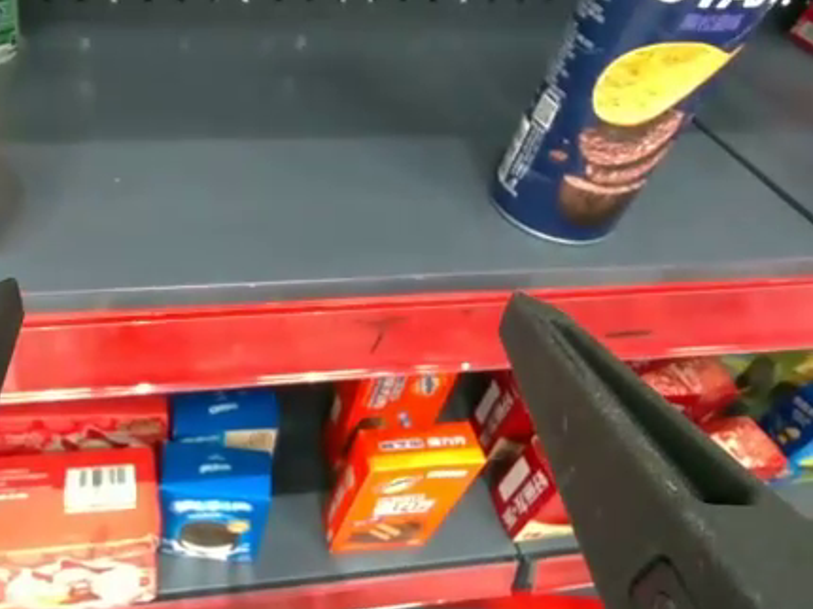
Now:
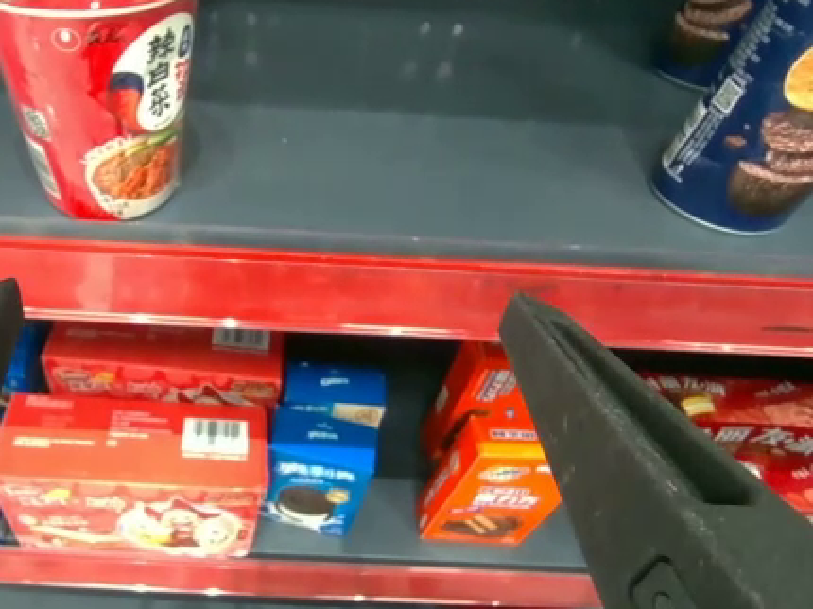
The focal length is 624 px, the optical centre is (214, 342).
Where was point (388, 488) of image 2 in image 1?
[292, 505]
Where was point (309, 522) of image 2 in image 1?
[215, 554]
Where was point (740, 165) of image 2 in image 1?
[565, 178]
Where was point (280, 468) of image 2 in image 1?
[175, 507]
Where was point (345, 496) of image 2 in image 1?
[246, 525]
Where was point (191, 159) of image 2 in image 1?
[11, 210]
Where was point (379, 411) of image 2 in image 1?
[271, 433]
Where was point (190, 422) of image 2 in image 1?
[72, 474]
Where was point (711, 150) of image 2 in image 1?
[539, 164]
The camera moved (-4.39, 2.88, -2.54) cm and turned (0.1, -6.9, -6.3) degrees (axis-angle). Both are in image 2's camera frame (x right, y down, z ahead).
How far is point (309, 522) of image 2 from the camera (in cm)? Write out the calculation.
Match in image 1: (215, 554)
Lens distortion: small
Without the rotation = (215, 554) rotated by (-0.1, 6.9, 6.3) degrees = (267, 559)
Parallax in x = 267 - 309 = -42 px
Pixels from centre = 267 - 214 = 53 px
Depth = (focal length * move right - pixels from centre * move ahead) / parallax = (624 * (-4.39) - 53 * (-2.54)) / (-42) = (-2739.36 - (-134.62)) / (-42) = -2604.74 / (-42) = 62.0 cm
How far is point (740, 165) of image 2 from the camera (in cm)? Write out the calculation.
Match in image 1: (565, 178)
Lens distortion: small
Without the rotation = (565, 178) rotated by (-0.1, 6.9, 6.3) degrees = (689, 213)
Parallax in x = 689 - 740 = -51 px
Pixels from centre = 689 - 214 = 475 px
Depth = (focal length * move right - pixels from centre * move ahead) / parallax = (624 * (-4.39) - 475 * (-2.54)) / (-51) = (-2739.36 - (-1206.5)) / (-51) = -1532.86 / (-51) = 30.1 cm
